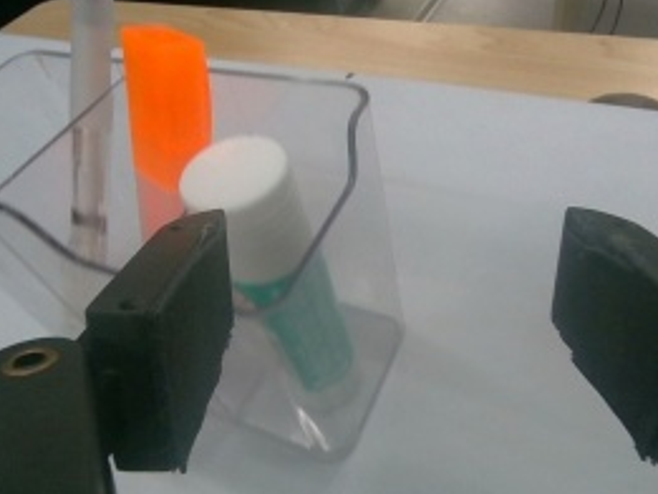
### what depth is the spot at (298, 366) at
1) 10.2in
2) 2.8in
3) 5.3in
3

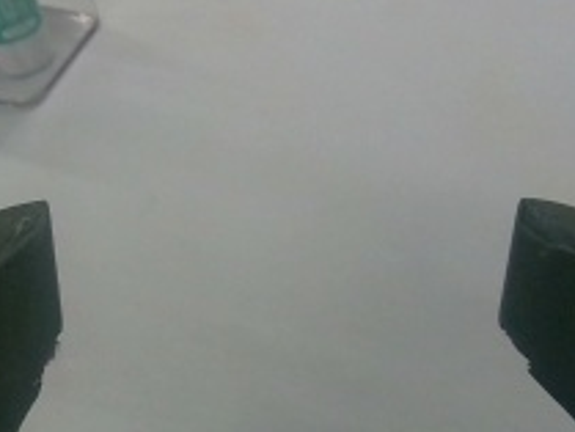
### what depth is the spot at (408, 61) at
1) 18.1in
2) 9.2in
2

